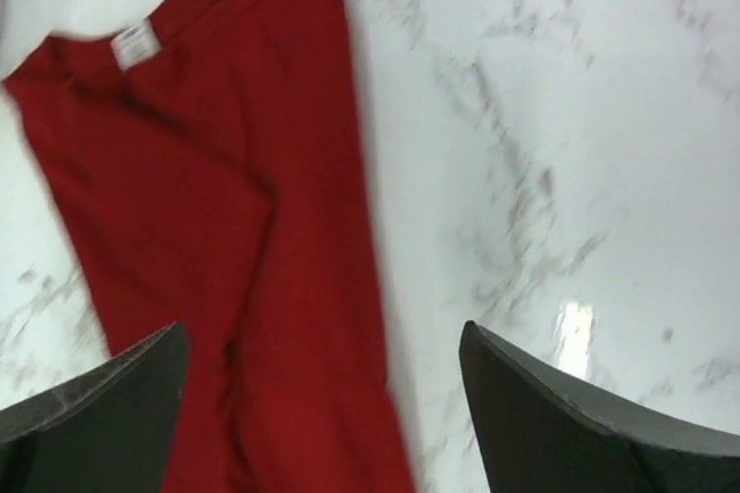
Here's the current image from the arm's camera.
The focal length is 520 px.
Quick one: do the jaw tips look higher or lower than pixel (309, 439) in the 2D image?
higher
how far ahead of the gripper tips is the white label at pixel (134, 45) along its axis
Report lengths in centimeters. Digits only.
24.5
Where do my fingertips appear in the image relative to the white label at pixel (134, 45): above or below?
below
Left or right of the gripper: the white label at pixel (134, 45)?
left
